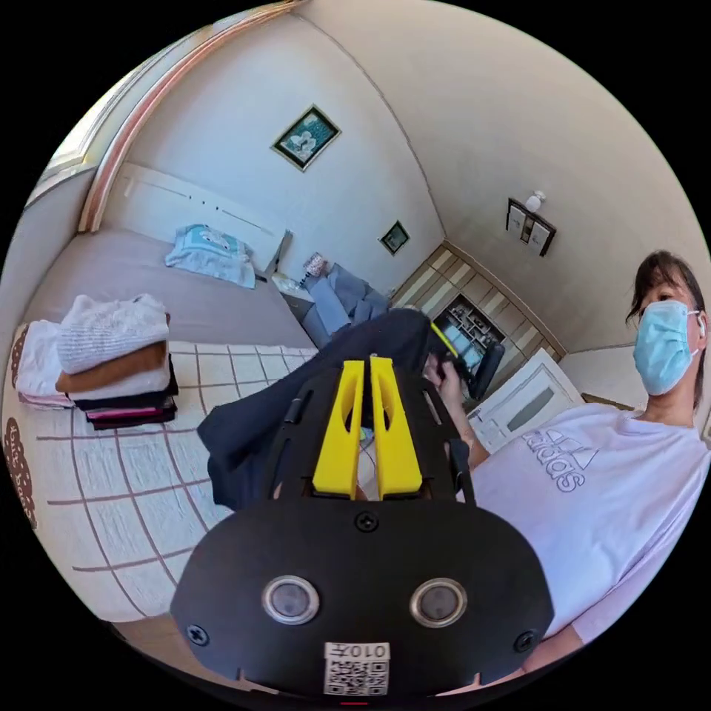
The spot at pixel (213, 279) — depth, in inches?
Depth: 63.4 inches.
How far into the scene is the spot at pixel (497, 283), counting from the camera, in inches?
177.1 inches or so.
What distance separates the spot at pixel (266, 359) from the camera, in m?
It's 1.423 meters away.
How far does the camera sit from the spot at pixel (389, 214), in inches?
131.1 inches from the camera.
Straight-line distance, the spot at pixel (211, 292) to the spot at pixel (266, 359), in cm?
~83.9 centimeters
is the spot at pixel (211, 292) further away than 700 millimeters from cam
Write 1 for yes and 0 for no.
1
